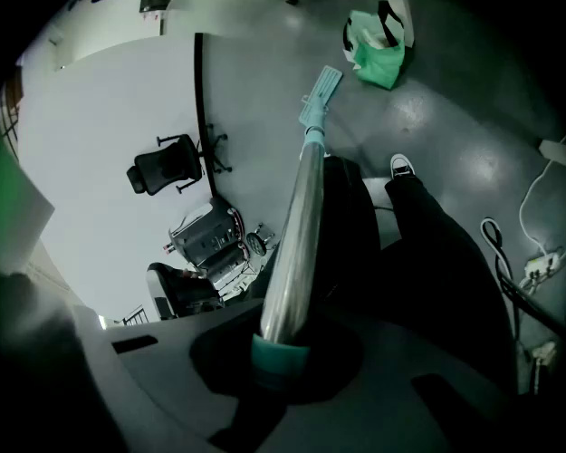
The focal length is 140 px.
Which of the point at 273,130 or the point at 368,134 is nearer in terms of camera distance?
the point at 368,134

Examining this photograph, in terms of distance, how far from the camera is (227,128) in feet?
3.910

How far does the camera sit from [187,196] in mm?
1859

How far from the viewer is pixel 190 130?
1362 mm

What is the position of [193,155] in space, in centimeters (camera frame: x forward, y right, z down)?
(112.1, -87.7, -70.1)

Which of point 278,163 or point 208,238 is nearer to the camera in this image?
point 278,163

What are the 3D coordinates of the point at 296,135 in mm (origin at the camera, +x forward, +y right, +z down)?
(786, 87, -583)

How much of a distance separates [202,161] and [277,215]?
4.887 feet

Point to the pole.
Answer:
[295, 233]

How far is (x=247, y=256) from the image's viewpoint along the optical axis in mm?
2780

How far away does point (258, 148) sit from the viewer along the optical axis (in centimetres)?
107.1

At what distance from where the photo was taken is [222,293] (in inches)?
96.60

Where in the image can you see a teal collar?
(280,355)

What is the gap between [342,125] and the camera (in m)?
0.572

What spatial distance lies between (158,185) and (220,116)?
1103 millimetres

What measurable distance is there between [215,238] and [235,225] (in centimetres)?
36.3

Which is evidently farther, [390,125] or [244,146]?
[244,146]

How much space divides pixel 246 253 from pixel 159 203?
1772 mm

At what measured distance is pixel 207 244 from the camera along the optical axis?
6.037ft
